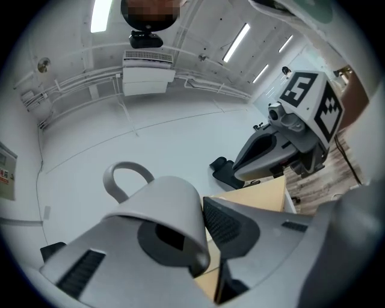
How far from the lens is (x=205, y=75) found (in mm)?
2097

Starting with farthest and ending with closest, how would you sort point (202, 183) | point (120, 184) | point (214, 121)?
point (214, 121) → point (202, 183) → point (120, 184)

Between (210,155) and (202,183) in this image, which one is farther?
(210,155)

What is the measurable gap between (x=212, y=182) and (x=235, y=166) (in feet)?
4.132

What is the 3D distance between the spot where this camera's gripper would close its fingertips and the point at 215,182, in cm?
134.6

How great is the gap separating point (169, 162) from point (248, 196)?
99.0cm

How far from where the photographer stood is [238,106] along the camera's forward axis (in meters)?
3.571

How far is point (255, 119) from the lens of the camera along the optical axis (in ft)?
12.442

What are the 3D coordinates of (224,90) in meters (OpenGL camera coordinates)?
(1.001, 2.081, -2.558)

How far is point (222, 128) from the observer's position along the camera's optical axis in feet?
6.921

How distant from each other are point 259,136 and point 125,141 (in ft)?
4.573

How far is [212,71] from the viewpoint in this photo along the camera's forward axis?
262.6cm

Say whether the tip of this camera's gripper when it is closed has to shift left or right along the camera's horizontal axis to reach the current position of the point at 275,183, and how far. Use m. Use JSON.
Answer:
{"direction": "right", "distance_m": 0.398}

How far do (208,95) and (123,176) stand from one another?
3.258m

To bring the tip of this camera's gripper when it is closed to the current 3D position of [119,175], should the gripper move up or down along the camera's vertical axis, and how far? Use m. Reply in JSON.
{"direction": "down", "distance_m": 0.202}

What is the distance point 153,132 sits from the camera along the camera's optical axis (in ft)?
4.291

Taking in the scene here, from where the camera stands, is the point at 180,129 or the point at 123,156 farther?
the point at 180,129

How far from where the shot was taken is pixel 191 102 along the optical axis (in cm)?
211.1

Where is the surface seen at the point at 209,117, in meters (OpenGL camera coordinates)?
(0.390, 0.881, -2.111)

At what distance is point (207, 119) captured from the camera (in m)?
2.026

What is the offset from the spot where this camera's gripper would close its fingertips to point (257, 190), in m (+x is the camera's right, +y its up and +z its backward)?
(0.350, -0.155, -0.322)

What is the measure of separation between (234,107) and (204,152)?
118.20 inches

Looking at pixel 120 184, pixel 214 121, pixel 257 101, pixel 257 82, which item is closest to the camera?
pixel 120 184

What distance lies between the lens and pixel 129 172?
0.923 meters

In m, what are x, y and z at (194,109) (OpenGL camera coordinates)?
(0.023, 1.057, -2.027)

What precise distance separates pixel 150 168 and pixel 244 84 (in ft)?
19.279

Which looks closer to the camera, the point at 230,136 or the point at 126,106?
the point at 126,106
